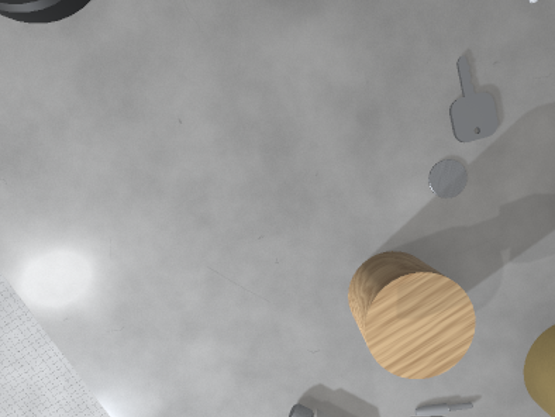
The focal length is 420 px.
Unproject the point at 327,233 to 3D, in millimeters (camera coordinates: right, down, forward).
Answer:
(33, 17, 269)

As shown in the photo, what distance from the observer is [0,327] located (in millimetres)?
916

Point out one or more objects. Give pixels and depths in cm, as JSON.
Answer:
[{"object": "key", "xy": [472, 110], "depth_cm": 25.7}, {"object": "coin", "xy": [447, 178], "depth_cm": 26.2}, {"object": "cylinder", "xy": [410, 314], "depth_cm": 21.1}]

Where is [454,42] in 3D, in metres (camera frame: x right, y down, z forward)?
(0.109, -0.101, 0.257)

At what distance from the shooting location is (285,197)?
0.267 meters

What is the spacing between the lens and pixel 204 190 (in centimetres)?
26.8

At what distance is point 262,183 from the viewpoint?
0.267 meters

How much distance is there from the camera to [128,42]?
0.860 ft

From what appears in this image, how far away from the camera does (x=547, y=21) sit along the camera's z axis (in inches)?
10.05

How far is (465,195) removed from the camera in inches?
10.42

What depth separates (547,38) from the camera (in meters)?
0.256
